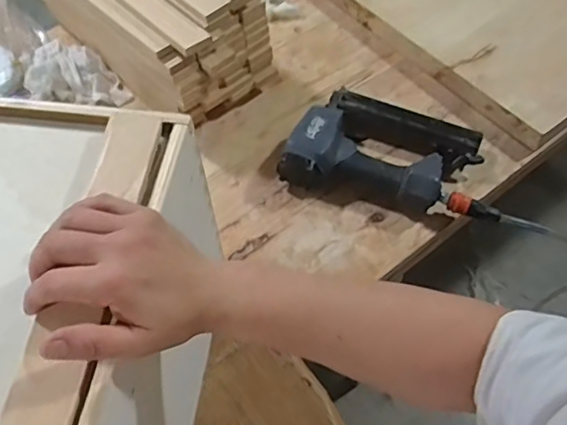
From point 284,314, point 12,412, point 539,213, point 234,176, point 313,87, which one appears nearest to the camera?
point 12,412

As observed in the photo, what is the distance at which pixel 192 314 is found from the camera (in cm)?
35.8

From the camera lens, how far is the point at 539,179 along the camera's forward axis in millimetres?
1553

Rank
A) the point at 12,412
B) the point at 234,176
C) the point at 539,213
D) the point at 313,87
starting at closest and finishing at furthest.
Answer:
1. the point at 12,412
2. the point at 234,176
3. the point at 313,87
4. the point at 539,213

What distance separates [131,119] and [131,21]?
0.317 m

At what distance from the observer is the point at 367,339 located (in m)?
0.373

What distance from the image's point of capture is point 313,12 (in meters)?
0.922

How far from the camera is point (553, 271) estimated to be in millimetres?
1561

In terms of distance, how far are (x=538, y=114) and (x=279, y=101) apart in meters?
0.358

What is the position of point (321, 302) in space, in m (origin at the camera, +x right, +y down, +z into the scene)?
(0.025, 0.060, 0.376)

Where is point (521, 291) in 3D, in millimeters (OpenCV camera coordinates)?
(648, 216, 1544)

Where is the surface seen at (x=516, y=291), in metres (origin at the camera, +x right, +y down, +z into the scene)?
(0.629, 0.214, 1.532)

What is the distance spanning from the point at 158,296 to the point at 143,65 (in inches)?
17.91

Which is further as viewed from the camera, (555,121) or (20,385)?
(555,121)

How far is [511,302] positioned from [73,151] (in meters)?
1.388

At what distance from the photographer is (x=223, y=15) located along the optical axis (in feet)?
2.272

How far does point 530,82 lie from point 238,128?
41.2 cm

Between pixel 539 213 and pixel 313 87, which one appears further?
pixel 539 213

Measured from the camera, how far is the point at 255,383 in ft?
1.975

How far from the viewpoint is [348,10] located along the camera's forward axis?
91.1 cm

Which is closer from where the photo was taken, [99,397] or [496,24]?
[99,397]

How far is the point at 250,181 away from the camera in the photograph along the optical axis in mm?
746

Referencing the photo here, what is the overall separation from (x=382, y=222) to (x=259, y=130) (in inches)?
8.81
